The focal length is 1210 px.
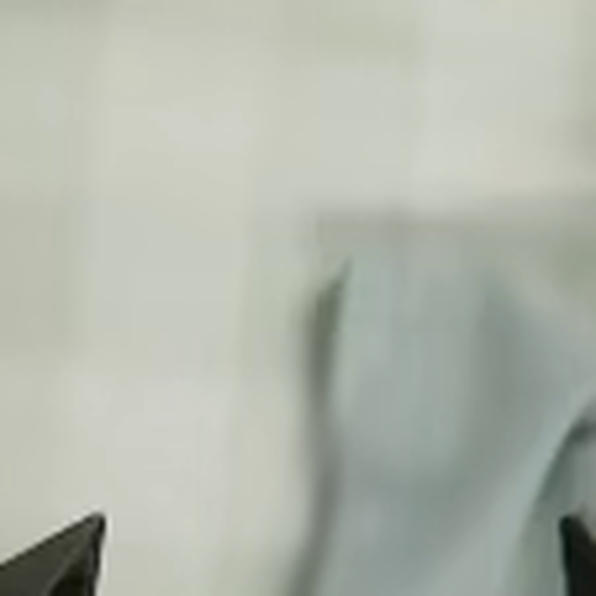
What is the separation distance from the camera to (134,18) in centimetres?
30.5

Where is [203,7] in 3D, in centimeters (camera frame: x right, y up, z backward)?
(-2.4, 7.3, -30.8)

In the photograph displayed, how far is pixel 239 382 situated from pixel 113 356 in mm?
32

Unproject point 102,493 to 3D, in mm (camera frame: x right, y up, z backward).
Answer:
(-47, -48, -295)

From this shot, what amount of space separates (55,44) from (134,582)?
0.134 meters

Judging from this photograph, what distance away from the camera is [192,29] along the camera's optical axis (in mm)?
307

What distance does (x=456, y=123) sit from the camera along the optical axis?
31.5 centimetres

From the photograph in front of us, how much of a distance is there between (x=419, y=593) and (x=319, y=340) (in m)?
0.069

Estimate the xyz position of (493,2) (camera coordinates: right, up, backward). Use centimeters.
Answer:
(5.2, 7.8, -31.9)

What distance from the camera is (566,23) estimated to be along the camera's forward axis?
1.056 ft

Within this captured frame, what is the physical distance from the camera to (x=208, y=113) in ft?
1.000

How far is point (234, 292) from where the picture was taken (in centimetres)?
30.2

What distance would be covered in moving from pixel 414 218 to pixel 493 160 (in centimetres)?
2.7

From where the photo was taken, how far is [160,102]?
303 mm

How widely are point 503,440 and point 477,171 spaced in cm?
7.0

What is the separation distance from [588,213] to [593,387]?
47 millimetres

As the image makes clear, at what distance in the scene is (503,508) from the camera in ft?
1.014

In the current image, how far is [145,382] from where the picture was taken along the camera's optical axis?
29.7 centimetres
